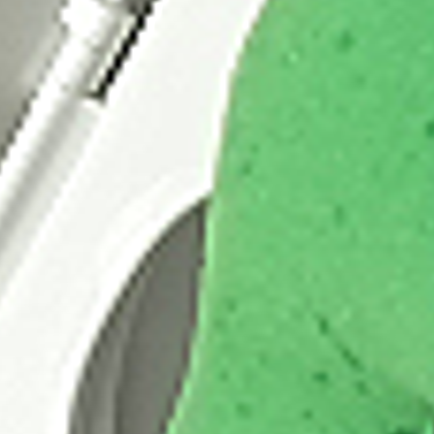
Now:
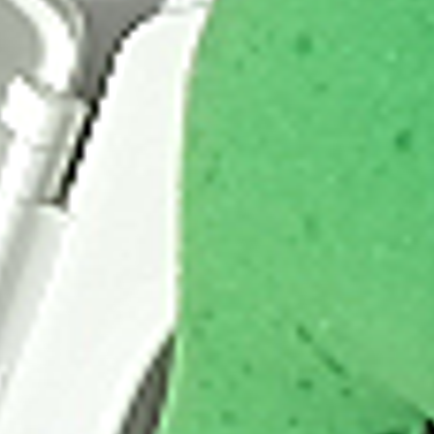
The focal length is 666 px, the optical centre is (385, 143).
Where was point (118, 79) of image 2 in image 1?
[163, 3]
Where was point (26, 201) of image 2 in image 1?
[72, 90]
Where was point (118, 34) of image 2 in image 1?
out of view
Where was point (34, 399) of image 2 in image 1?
[49, 264]
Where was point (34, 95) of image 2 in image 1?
[92, 1]
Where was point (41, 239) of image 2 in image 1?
[78, 128]
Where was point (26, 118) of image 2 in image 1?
[83, 19]
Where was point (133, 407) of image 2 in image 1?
[134, 282]
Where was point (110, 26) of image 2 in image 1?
out of view
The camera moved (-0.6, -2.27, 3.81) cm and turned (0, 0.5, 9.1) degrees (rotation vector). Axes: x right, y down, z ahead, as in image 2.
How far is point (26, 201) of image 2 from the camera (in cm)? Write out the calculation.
Match in image 1: (72, 90)
Lens distortion: small
Without the rotation = (72, 90) rotated by (0, -0.5, -9.1) degrees = (60, 141)
Disparity in y = 141 - 201 = -60 px
Pixels from centre = 141 - 143 = -2 px
Depth = (focal length * move down - pixels from centre * move ahead) / disparity = (666 * (-2.27) - (-2) * 3.81) / (-60) = (-1511.82 - (-7.62)) / (-60) = -1504.2 / (-60) = 25.1 cm
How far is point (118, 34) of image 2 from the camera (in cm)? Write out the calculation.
Match in image 1: out of view, so can't triangulate
Depth by eye: about 26.6 cm
